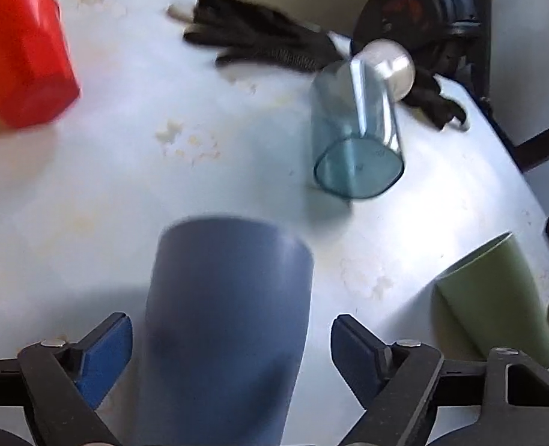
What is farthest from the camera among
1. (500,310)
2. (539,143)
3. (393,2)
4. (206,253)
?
(393,2)

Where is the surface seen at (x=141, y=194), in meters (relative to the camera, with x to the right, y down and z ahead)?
(-0.075, -0.016, 0.246)

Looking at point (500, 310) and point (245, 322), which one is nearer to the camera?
point (245, 322)

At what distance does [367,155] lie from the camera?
0.306 metres

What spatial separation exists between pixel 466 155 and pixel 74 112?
0.451m

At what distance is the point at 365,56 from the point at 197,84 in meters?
0.178

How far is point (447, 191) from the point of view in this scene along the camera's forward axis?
437mm

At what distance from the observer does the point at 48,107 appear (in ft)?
0.734

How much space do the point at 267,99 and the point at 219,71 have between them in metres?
0.047

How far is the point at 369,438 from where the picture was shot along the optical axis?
6.7cm

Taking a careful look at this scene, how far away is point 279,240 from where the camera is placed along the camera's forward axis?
15.5cm

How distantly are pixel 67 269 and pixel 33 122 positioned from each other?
0.093m

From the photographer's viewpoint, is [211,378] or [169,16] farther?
[169,16]

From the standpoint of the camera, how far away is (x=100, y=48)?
0.300m

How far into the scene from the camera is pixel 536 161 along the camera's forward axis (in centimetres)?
92.7

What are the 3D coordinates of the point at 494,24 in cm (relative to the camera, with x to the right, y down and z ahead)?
(75.6, -65.5, 128.0)

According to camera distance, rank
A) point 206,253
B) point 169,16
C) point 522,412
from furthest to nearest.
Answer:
point 169,16 → point 206,253 → point 522,412

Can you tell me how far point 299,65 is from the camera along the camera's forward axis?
0.420 m

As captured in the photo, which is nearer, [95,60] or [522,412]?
[522,412]

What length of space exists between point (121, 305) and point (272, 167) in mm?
156

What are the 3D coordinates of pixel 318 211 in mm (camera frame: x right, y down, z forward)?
(31, -8, 315)

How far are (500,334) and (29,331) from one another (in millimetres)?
297

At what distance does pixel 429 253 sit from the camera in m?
0.358
